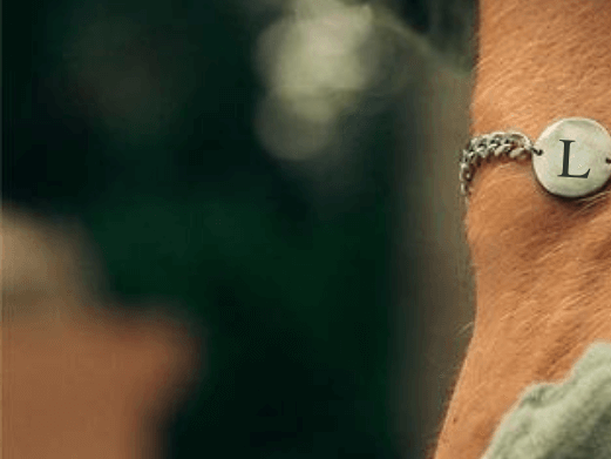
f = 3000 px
**Question:** What is the distance between the silver chain bracelet seen at [597, 154] and the round coin charm seen at [574, 157], measured point to point, in centimetres? Answer in JSON.
**Answer:** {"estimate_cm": 0.4}

**Question:** How far away does the spot at [538, 272] sit from the point where this was shot, in centimetres? Answer in JSON.
**Answer:** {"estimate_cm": 53.9}

**Question:** From the viewpoint of this shot, is the round coin charm under 30 cm away? Answer in JSON.
**Answer:** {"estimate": false}

**Question:** Guess how far the silver chain bracelet seen at [597, 154] is from the lens. In centimetres, please. Answer in JSON.
**Answer:** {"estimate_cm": 54.1}

**Question:** What distance separates the spot at [603, 454] from the camera, in centimetres? Answer in JSON.
**Answer:** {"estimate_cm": 47.8}

**Question:** In this photo, does the spot at [568, 8] lie less than 100 cm from the point the shot was taken from? Answer in JSON.
**Answer:** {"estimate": true}

